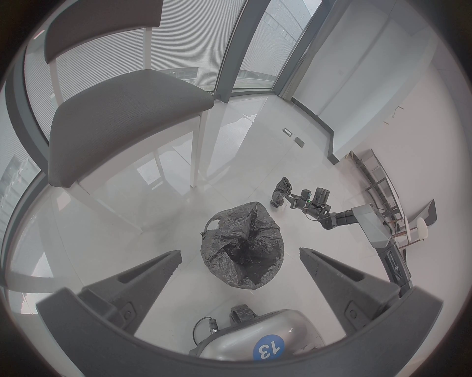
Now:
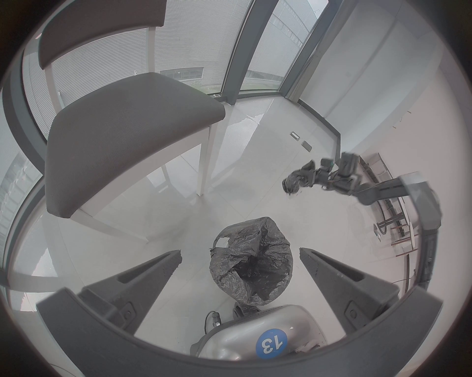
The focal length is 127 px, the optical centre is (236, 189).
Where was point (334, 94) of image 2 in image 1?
[327, 92]
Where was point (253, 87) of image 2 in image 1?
[246, 86]
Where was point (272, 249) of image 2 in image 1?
[262, 233]
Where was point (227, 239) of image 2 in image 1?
[217, 221]
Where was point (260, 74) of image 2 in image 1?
[255, 74]
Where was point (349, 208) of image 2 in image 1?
[344, 203]
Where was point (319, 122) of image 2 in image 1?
[312, 120]
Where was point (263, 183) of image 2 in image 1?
[255, 176]
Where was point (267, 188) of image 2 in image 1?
[259, 181]
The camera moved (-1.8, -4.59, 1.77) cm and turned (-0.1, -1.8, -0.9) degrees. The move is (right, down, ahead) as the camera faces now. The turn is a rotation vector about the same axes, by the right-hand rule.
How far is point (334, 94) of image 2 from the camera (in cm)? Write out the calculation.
Match in image 1: (327, 92)
Lens distortion: too large to triangulate
Depth ≈ 157.2 cm
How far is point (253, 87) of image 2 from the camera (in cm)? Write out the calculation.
Match in image 1: (246, 86)
Lens distortion: too large to triangulate
Depth ≈ 137.8 cm
